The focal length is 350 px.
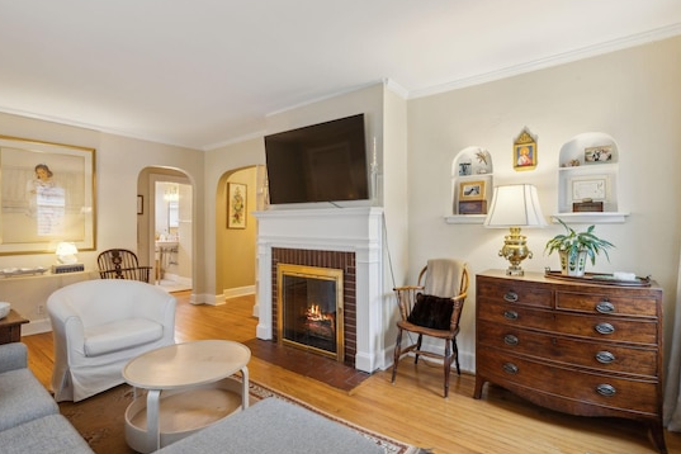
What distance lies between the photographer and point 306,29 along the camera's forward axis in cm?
232

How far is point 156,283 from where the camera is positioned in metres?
7.75

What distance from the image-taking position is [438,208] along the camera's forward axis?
3213 mm

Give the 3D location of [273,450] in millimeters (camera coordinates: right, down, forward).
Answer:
(-232, 774, 1198)

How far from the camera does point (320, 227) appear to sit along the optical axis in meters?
3.35

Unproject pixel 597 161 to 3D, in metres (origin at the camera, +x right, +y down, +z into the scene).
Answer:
(1.89, -0.48, 2.52)

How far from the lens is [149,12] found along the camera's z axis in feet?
7.00

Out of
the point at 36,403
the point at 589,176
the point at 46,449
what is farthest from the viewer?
the point at 589,176

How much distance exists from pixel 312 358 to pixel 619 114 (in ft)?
10.3

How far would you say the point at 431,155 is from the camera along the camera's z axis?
3.25 m

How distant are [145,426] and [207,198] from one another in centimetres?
414

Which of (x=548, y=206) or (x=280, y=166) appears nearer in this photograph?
(x=548, y=206)

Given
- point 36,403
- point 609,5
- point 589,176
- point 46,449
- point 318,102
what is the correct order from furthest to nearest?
point 318,102
point 589,176
point 609,5
point 36,403
point 46,449

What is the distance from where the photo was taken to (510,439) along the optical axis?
80.1 inches

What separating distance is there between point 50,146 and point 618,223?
574 centimetres

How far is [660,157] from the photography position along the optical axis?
2.29m

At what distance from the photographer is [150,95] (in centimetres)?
348

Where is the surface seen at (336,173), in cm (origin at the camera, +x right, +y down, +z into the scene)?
(-3, -51, 332)

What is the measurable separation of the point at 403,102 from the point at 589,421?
9.49 feet

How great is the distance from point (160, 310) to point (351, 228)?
1.76m

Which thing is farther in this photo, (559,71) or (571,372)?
(559,71)

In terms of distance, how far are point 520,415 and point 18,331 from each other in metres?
3.23
